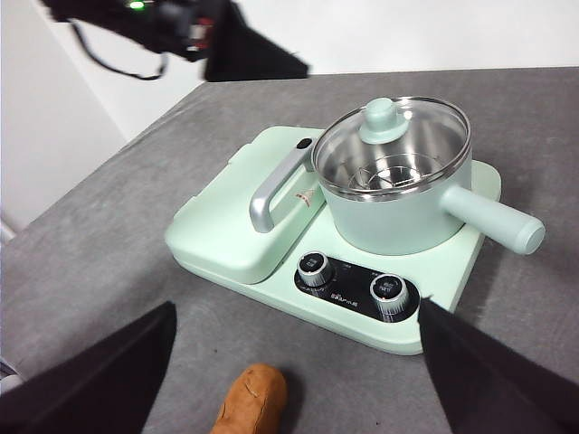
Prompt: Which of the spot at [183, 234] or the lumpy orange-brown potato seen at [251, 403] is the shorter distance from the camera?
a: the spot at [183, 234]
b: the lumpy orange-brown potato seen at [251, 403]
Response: b

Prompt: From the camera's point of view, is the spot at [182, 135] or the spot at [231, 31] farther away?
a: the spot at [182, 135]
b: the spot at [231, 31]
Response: a

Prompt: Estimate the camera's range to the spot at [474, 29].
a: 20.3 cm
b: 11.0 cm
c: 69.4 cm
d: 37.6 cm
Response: c

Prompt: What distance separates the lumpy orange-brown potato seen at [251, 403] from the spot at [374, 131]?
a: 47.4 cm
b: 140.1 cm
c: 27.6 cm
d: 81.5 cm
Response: c

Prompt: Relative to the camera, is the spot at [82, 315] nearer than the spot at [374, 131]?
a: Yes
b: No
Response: b

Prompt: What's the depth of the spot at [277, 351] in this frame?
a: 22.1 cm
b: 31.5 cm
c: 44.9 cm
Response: c

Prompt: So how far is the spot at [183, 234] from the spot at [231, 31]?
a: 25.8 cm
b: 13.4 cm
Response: a

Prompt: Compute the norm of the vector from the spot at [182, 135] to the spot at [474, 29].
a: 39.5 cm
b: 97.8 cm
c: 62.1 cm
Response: c

